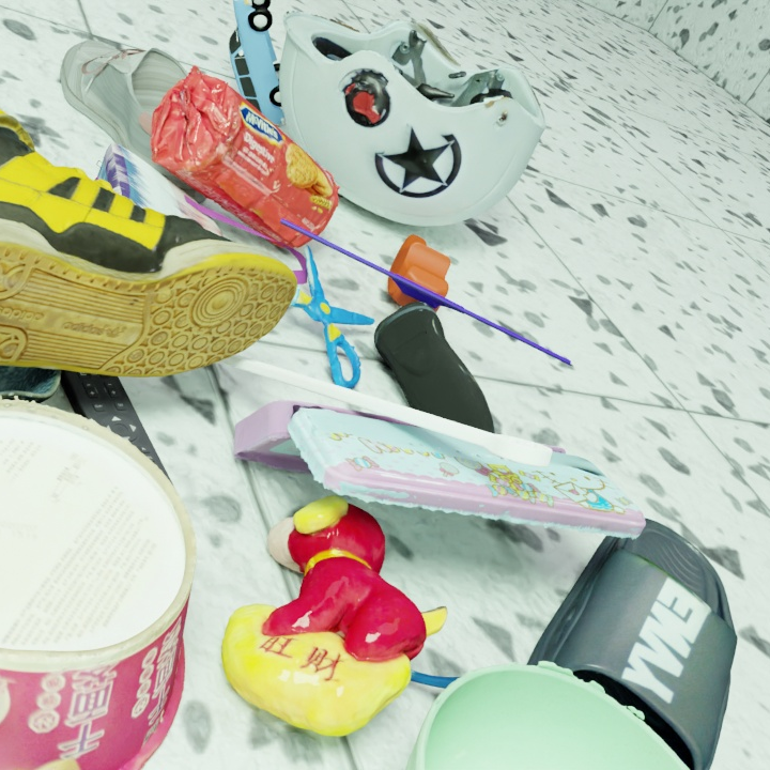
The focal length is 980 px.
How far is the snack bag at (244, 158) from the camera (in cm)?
76.4
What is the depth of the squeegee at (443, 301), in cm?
82.6
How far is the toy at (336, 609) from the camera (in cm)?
48.0
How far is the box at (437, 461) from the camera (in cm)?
57.0
